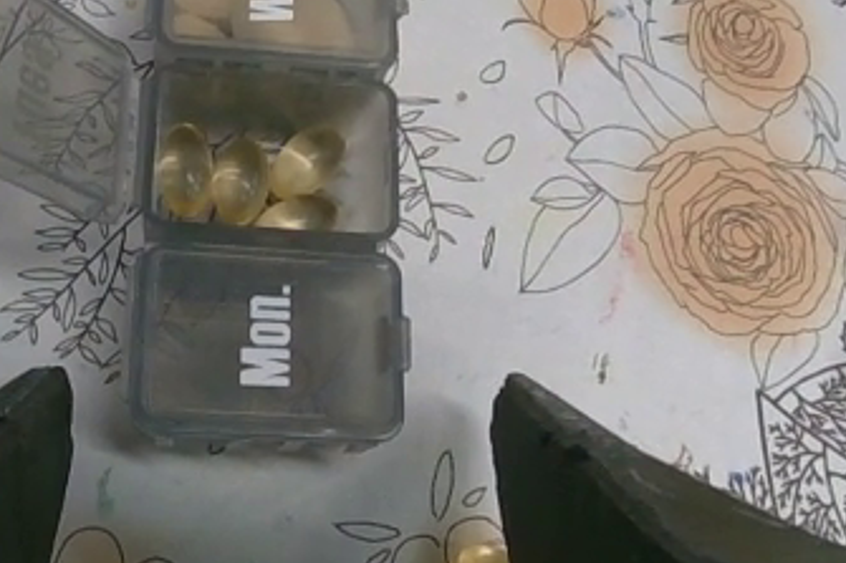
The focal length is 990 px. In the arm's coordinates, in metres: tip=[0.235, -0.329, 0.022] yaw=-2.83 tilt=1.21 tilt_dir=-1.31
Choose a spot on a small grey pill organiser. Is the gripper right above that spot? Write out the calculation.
Small grey pill organiser: at (266, 331)
Where the gripper would land: (276, 399)
Gap right in the picture ≈ -0.003 m
Gap up in the picture ≈ 0.006 m
Picture right, in the arm's axes = (cos(yaw), sin(yaw)) = (cos(-2.83), sin(-2.83)) = (-0.952, -0.307)
Picture up, in the arm's axes = (-sin(yaw), cos(yaw)) = (0.307, -0.952)
Move = gap right × picture right + gap up × picture up = -0.003 × (-0.952, -0.307) + 0.006 × (0.307, -0.952) = (0.005, -0.005) m
Target = tip + move = (0.235, -0.329) + (0.005, -0.005) = (0.240, -0.334) m
Length of the move = √(0.005² + (-0.005)²) = 0.007 m
Lined up (within 0.02 m)? 0.007 < 0.02, so yes
